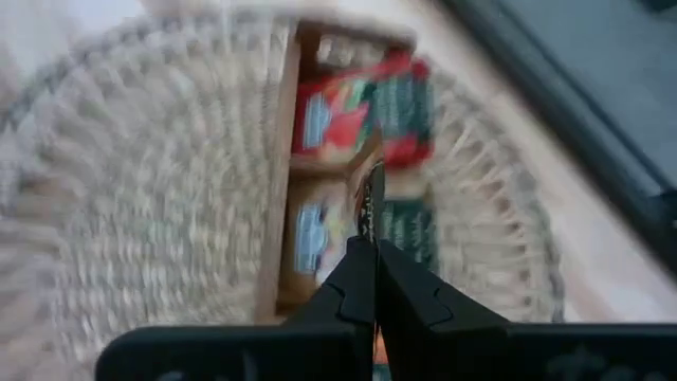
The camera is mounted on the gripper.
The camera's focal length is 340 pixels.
Tell me how far into the scene the spot at (468, 132) sits, measured from the camera. (in centimeters) Reply in plain English.
About 26.9 cm from the camera.

What is the distance between the camera and the spot at (336, 94) (centimeters)? Reply in plain English.
Its depth is about 20.2 cm.

How far is it from the spot at (336, 94) over to the spot at (468, 132) (centimeters)? Reply in plain English.
Somewhere around 12.3 cm.

Seen from the camera, which is farther off, the spot at (171, 37) or the spot at (70, 323)? Reply in plain English.
It would be the spot at (171, 37).

Distance of the spot at (70, 323) relative to the spot at (19, 133) (centimeters)? Reply in plain English.
Around 11.2 cm.

does the spot at (19, 133) exceed 10 cm in distance from the camera
Reply YES or NO.
YES

Say whether the spot at (62, 150) is located less than 10 cm from the camera that shot this. Reply YES or NO.
NO

what is distance between the spot at (439, 36) and the spot at (62, 150)
(in centimeters) Reply in plain English.
The distance is about 29.3 cm.

